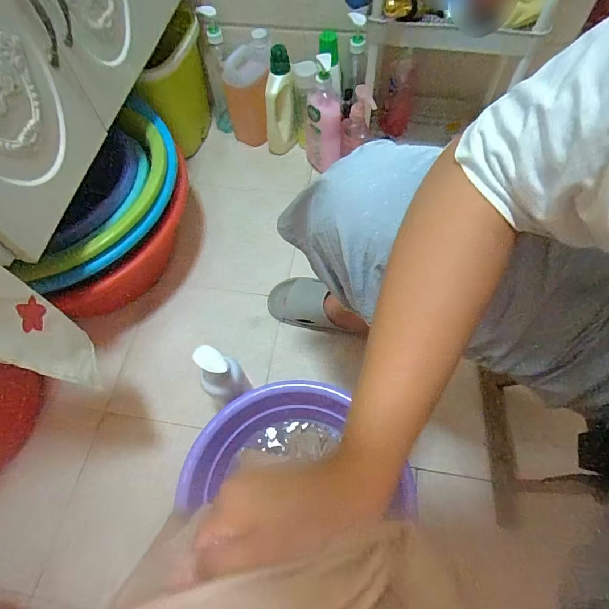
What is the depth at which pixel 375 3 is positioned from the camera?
2.306 ft

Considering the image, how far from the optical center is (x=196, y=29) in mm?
837

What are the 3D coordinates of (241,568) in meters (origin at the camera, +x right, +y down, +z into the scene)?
(-0.035, 0.145, 0.217)

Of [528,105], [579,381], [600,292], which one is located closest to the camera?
[528,105]

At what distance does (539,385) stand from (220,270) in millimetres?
681

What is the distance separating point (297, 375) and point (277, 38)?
78.1 cm

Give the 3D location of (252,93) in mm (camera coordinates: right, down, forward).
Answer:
(-129, -528, 985)

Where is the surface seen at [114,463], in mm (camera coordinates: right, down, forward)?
(-351, 292, 728)

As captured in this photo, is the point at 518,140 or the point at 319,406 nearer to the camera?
the point at 518,140

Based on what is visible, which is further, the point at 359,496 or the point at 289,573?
the point at 359,496

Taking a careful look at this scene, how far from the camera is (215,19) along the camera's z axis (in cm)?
87.0

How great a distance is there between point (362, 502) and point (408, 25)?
783 millimetres

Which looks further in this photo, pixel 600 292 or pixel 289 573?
pixel 600 292

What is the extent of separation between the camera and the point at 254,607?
201 mm

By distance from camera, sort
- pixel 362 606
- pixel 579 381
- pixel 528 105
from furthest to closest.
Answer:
pixel 579 381 > pixel 528 105 > pixel 362 606

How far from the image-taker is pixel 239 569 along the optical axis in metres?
0.216

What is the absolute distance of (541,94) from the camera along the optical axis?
0.725 ft

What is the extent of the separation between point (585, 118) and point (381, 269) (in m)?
0.181

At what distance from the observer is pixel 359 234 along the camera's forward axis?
34.0 centimetres

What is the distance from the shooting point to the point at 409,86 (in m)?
0.848

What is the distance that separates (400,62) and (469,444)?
0.735 metres

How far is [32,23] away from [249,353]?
587mm

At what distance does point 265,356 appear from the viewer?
0.804 metres
